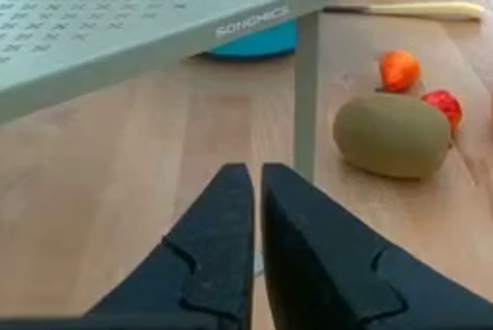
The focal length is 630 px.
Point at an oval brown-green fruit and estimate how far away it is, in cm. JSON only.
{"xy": [389, 128], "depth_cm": 38.5}
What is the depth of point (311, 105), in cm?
31.4
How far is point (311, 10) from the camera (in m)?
0.28
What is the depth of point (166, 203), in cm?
39.0
